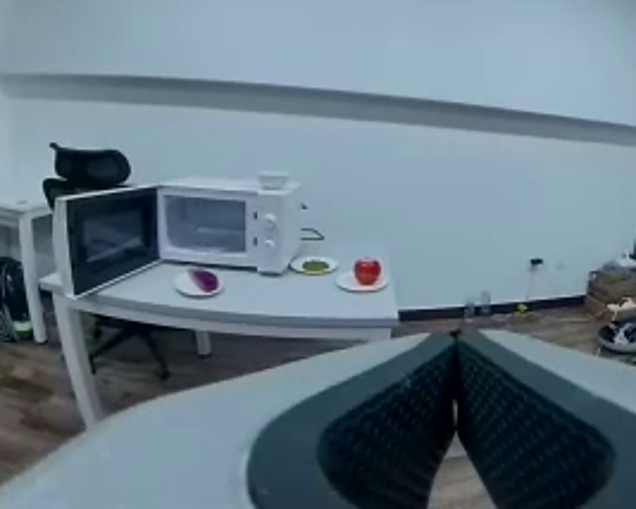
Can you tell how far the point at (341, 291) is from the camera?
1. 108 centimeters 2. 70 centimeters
1
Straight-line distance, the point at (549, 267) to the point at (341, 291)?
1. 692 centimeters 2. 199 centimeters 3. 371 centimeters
2
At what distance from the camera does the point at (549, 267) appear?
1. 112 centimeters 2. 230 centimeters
2
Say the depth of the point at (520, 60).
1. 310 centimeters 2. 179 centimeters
2
